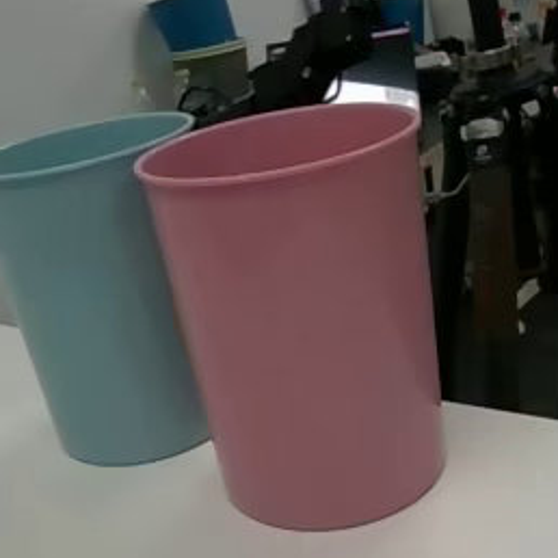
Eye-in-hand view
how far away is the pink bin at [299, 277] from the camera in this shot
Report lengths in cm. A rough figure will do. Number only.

44

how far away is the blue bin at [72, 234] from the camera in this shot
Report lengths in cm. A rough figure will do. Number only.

54

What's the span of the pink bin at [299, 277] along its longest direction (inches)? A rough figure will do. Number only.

10

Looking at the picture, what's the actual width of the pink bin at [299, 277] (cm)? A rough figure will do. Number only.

14

